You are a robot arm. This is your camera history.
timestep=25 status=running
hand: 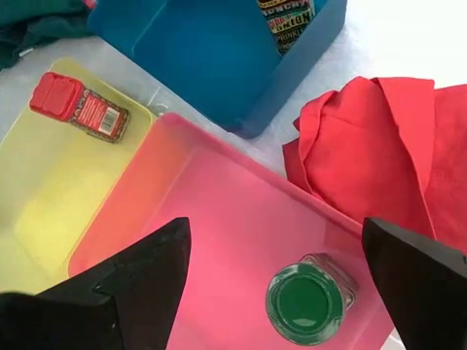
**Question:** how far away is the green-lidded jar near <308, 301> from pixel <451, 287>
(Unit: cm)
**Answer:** 12.0

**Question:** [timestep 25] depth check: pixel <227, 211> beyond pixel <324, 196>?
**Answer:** yes

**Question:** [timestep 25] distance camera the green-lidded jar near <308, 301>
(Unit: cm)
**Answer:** 17.4

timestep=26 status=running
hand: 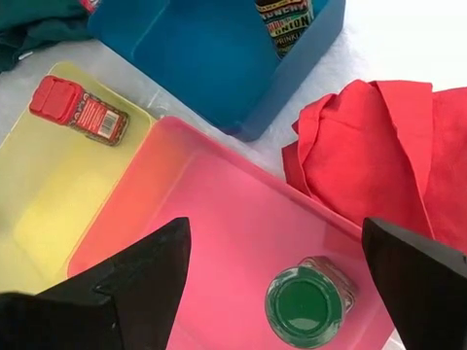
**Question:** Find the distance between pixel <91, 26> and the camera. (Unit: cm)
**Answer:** 38.2

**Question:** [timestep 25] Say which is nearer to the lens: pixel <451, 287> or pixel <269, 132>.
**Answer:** pixel <451, 287>

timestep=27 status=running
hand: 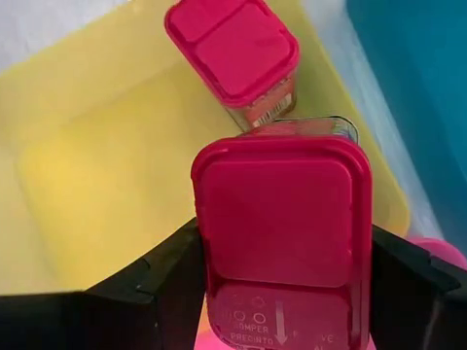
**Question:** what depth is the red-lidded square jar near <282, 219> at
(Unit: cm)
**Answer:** 7.8

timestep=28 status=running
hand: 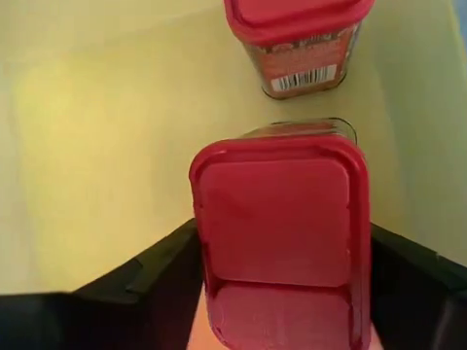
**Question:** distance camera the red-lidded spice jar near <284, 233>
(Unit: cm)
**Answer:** 7.7

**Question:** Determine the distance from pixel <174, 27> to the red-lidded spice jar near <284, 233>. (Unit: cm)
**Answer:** 16.7

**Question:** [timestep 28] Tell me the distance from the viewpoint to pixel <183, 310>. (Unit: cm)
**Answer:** 8.0

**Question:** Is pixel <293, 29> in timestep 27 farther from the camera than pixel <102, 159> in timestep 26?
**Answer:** no

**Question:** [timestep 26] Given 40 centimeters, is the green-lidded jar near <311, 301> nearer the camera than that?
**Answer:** yes

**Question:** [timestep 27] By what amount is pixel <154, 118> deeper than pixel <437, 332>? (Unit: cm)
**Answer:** 19.2

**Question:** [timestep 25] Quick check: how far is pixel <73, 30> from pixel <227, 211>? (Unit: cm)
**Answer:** 36.7

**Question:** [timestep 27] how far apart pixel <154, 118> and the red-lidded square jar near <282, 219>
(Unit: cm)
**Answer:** 19.5

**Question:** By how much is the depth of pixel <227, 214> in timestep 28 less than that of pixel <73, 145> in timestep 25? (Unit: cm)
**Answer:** 36.1

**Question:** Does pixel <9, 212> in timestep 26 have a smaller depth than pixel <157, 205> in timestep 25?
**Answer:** no

